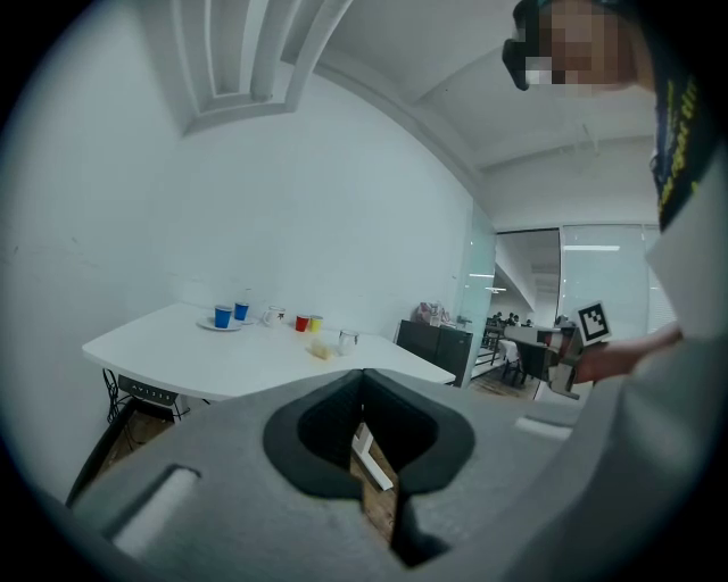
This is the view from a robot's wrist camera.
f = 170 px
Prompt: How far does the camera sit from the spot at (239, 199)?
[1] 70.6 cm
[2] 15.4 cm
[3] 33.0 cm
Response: 1

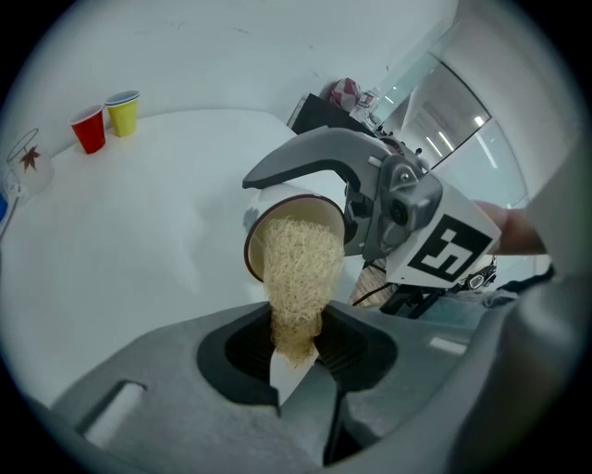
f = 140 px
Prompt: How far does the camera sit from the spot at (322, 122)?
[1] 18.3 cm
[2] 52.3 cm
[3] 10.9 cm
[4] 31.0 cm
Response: 2

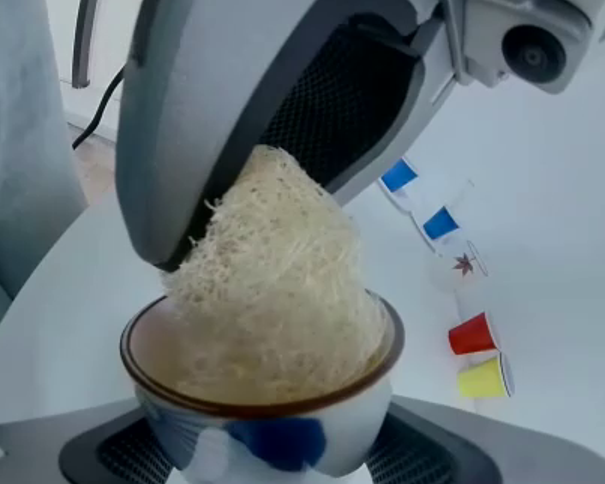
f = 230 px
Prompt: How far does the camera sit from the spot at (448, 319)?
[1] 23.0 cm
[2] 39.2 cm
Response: 2

